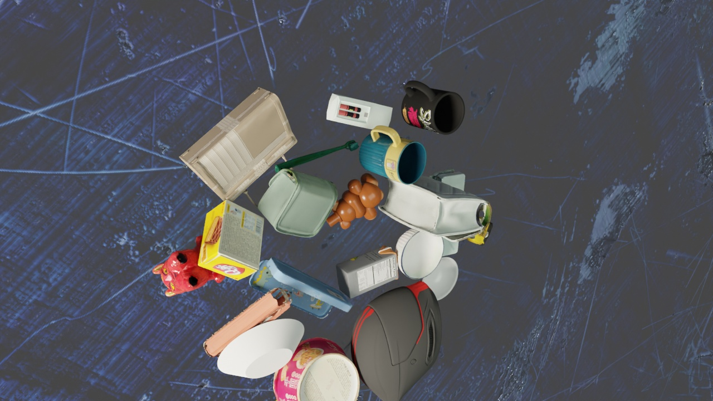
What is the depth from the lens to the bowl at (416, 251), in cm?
112.6
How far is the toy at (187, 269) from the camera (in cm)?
87.8
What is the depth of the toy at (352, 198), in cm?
101.2
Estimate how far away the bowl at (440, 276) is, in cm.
120.0
